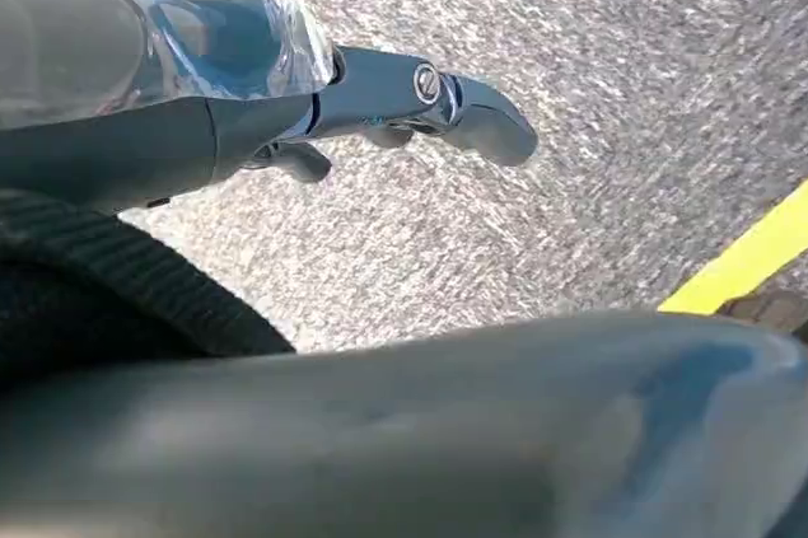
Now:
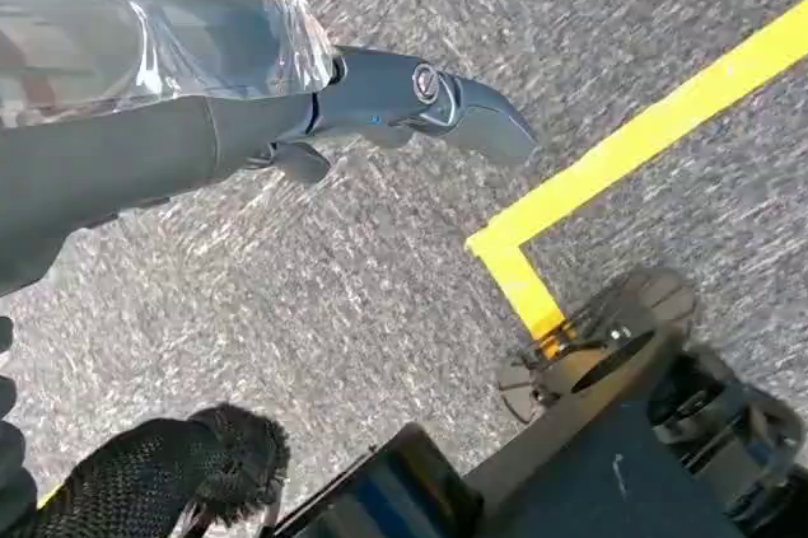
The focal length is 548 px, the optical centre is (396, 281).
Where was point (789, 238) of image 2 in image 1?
out of view
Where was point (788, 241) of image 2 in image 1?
out of view
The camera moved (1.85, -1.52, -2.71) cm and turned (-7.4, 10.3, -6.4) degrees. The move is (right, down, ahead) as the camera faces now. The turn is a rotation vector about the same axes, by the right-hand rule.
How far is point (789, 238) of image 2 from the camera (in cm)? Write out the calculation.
In image 1: out of view, so can't triangulate
Depth ≈ 35.1 cm
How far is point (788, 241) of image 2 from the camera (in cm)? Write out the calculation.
In image 1: out of view, so can't triangulate
Depth ≈ 35.1 cm
